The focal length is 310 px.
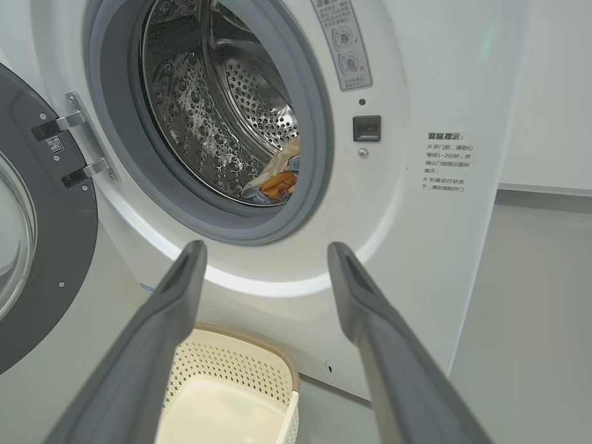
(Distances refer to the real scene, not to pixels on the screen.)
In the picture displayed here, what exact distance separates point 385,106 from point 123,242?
1.539 ft

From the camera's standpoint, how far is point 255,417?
1.647 ft

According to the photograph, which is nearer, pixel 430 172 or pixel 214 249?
pixel 430 172

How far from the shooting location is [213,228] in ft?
1.35

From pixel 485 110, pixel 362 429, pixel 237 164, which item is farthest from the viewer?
pixel 237 164

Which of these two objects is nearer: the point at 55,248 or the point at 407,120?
the point at 407,120

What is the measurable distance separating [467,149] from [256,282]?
307 millimetres

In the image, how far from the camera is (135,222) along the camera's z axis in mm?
463

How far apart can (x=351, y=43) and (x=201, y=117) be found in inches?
18.40

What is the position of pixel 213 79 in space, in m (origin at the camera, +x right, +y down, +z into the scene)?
(-0.171, -0.295, 0.627)

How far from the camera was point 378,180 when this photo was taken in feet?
0.89

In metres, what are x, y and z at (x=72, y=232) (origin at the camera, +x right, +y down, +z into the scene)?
(-0.317, 0.015, 0.405)

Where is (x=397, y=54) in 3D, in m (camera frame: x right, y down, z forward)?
(0.062, -0.106, 0.204)

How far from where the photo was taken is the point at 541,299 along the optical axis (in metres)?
0.63

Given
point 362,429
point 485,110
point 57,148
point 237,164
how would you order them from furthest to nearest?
point 237,164 > point 362,429 > point 57,148 > point 485,110

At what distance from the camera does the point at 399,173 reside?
25.2cm

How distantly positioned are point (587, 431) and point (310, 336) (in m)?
0.39

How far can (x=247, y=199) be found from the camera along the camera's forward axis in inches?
18.86

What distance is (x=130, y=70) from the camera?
1.204ft

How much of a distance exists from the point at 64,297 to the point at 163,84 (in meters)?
0.39

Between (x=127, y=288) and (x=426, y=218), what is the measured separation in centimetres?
75.8

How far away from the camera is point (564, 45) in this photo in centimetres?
61.6

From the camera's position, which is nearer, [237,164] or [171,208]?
[171,208]
